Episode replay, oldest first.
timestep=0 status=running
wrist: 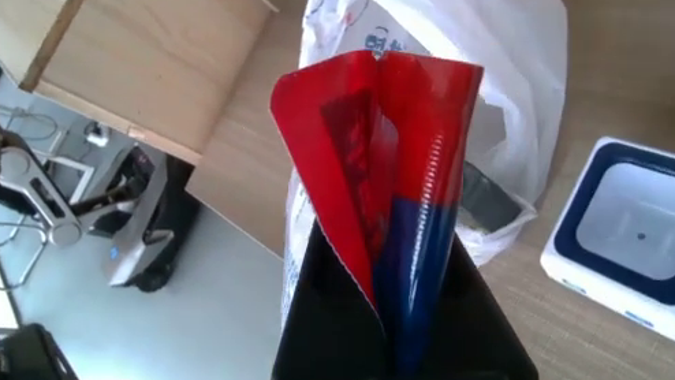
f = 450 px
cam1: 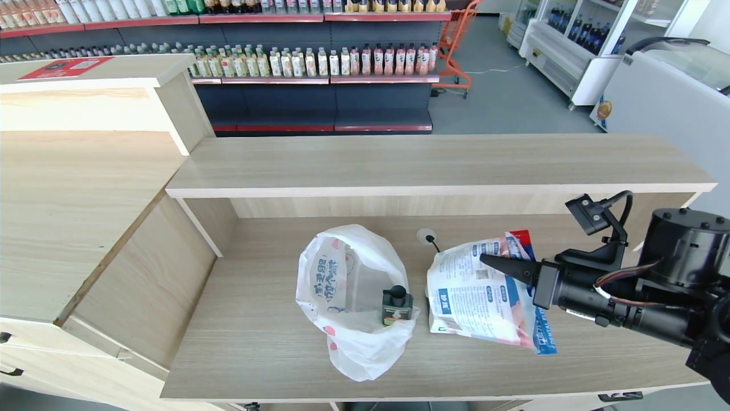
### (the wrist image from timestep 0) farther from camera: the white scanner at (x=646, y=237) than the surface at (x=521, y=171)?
no

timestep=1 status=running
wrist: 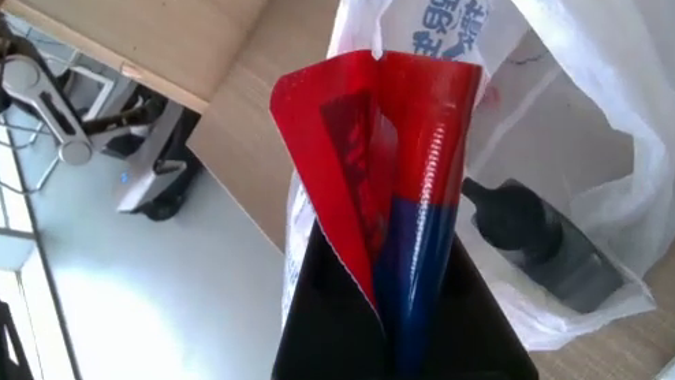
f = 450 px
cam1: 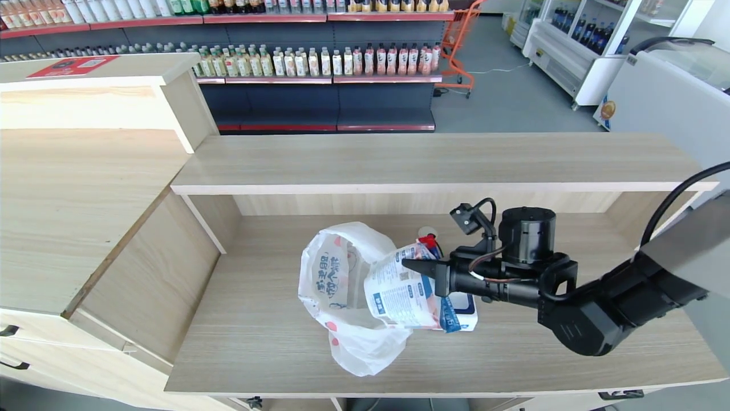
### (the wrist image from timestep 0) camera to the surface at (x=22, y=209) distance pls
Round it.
242 centimeters

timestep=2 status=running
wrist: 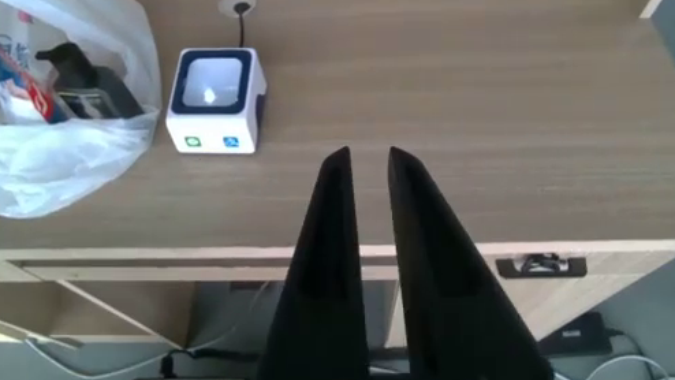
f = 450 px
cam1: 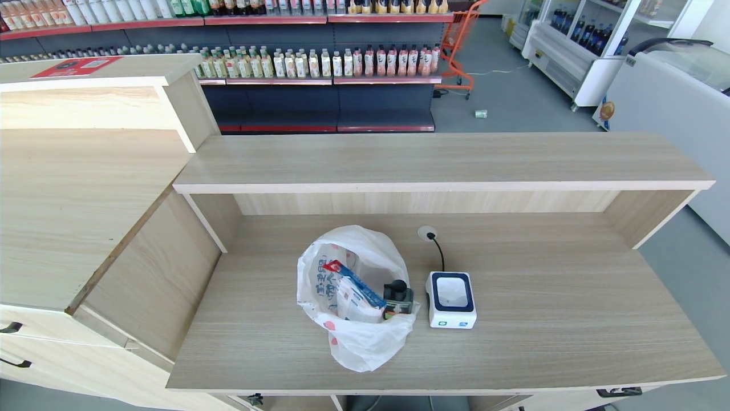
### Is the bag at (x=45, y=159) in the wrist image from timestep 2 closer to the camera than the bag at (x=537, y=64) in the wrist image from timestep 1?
no

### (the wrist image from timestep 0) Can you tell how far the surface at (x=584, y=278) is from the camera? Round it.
32 centimeters

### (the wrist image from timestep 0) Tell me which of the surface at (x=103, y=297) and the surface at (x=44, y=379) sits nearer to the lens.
the surface at (x=44, y=379)

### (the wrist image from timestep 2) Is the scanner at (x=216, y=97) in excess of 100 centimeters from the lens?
no

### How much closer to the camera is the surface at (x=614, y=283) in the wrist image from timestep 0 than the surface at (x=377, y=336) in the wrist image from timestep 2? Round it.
82 centimeters

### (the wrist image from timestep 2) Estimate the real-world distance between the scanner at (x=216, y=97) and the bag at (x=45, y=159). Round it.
19 centimeters

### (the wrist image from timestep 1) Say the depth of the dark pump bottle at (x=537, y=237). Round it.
20 centimeters

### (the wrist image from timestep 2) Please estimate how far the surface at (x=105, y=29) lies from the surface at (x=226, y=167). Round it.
22 centimeters

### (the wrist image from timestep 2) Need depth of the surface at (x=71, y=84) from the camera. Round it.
46 centimeters

